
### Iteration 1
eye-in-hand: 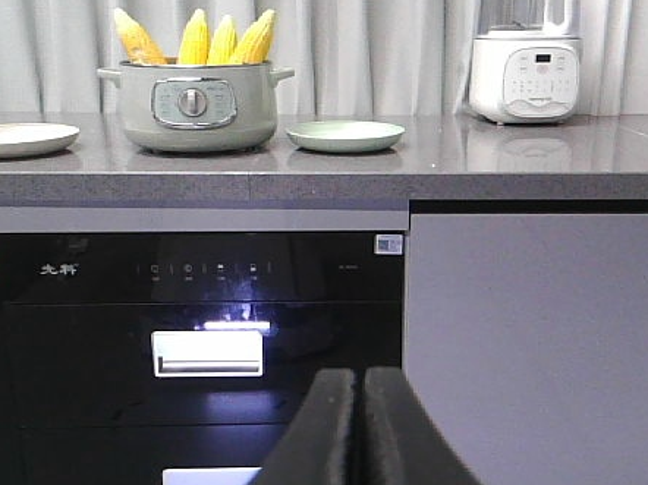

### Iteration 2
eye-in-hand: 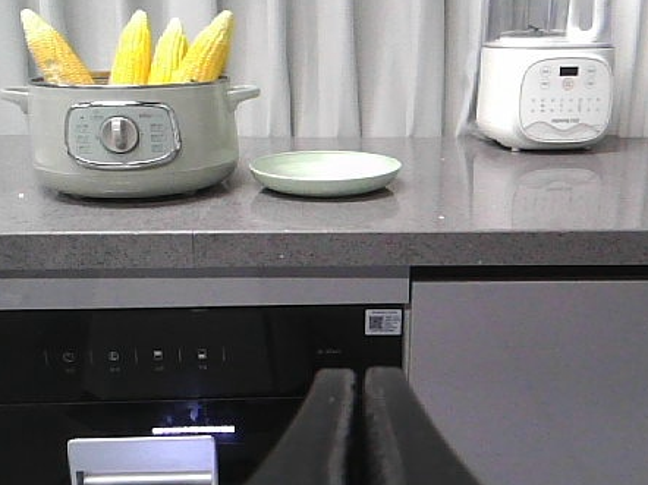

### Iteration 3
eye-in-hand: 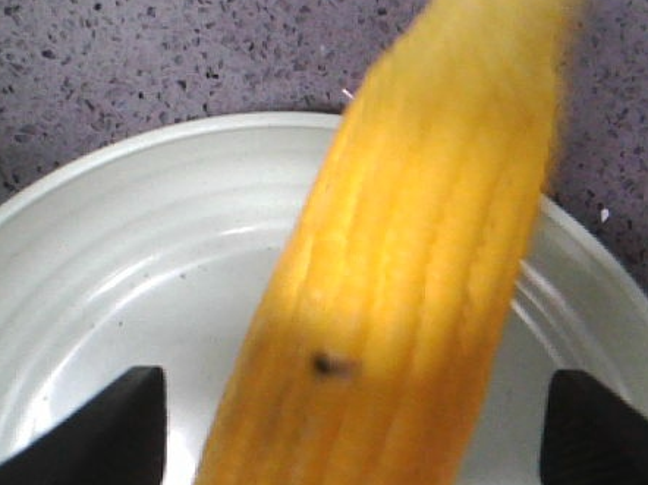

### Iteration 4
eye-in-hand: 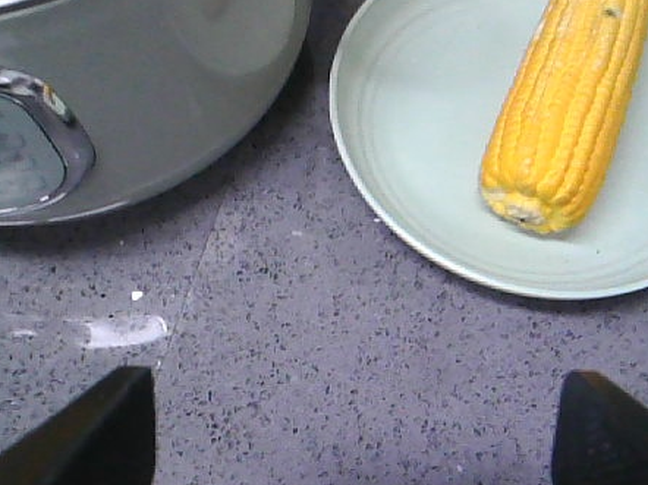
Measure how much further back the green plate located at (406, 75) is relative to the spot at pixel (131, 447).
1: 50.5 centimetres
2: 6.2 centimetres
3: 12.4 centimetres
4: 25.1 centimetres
4
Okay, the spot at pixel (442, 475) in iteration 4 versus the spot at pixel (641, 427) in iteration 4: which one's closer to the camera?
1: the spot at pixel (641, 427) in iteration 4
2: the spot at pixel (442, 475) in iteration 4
1
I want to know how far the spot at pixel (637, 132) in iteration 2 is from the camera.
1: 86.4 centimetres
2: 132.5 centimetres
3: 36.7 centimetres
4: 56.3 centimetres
2
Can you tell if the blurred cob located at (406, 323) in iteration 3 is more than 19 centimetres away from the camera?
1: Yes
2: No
2
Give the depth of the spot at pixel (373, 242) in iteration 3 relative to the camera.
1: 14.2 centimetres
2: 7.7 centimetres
1
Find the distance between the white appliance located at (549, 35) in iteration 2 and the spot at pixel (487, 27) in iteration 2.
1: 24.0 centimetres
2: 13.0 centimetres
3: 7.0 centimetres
2
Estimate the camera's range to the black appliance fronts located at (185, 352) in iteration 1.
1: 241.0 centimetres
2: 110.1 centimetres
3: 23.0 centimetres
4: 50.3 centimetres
2
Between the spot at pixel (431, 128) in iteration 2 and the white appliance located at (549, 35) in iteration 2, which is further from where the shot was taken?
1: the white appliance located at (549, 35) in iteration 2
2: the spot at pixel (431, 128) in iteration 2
2
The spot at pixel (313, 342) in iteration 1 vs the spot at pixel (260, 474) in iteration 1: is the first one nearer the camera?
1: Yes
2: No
2
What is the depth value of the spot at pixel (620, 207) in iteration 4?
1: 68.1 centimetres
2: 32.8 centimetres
2
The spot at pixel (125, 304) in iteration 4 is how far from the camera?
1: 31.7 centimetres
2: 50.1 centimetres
1
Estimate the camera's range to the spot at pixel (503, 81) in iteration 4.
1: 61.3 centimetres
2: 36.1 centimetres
2
